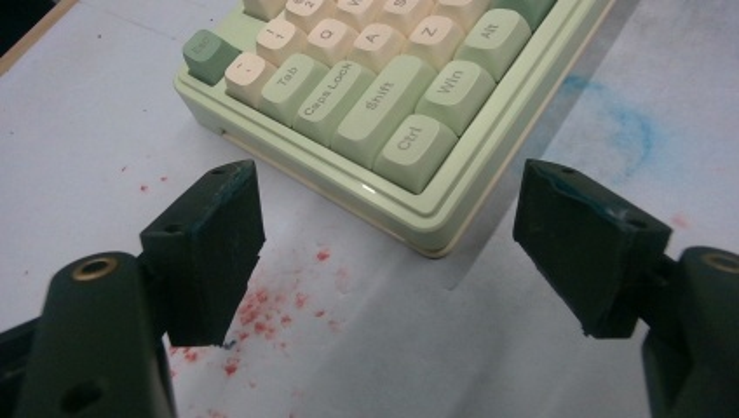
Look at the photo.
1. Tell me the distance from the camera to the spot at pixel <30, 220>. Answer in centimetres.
20.5 cm
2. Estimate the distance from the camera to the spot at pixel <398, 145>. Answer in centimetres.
11.5 cm
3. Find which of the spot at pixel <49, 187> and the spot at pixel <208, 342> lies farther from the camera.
the spot at pixel <49, 187>
